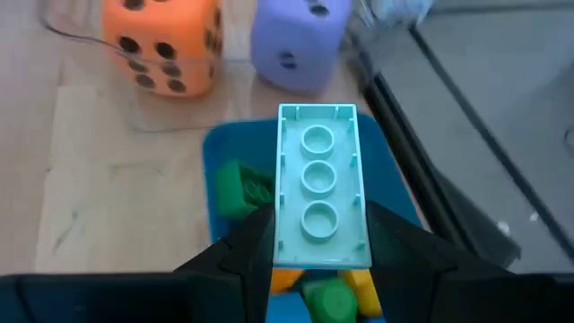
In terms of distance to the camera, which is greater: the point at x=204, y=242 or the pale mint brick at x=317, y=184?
The point at x=204, y=242

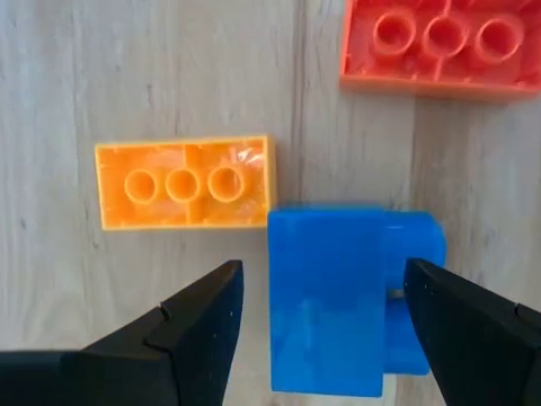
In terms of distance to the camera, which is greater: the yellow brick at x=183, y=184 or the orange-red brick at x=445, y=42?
The yellow brick

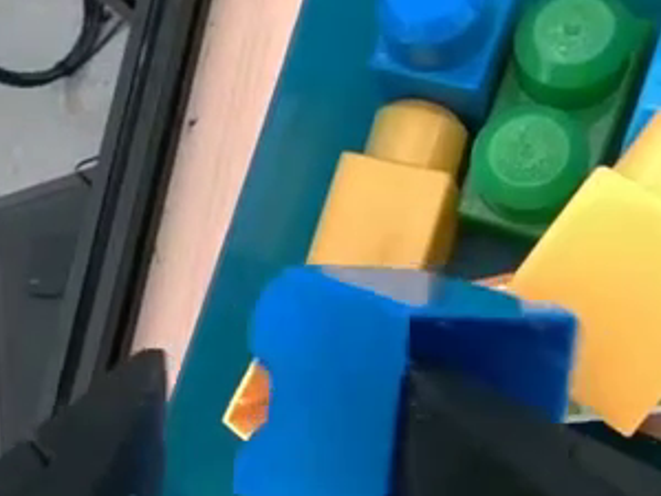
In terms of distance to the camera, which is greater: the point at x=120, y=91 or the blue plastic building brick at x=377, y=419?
The point at x=120, y=91

